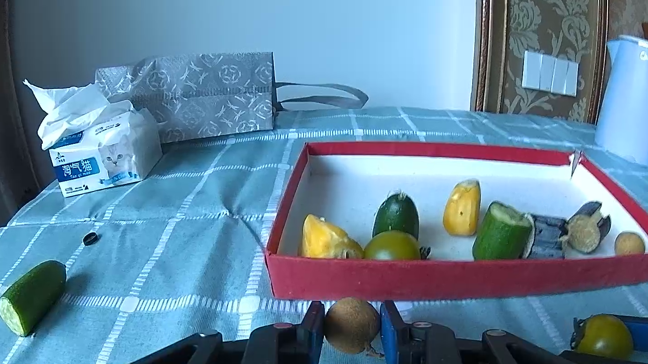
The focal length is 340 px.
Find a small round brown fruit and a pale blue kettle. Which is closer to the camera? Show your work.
Small round brown fruit: pixel (351, 326), depth: about 13.4 cm
Pale blue kettle: pixel (634, 130), depth: about 43.0 cm
Compare the depths: 13.4 < 43.0
Answer: small round brown fruit
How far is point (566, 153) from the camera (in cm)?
33.4
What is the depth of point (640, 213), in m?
0.229
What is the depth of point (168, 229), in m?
0.260
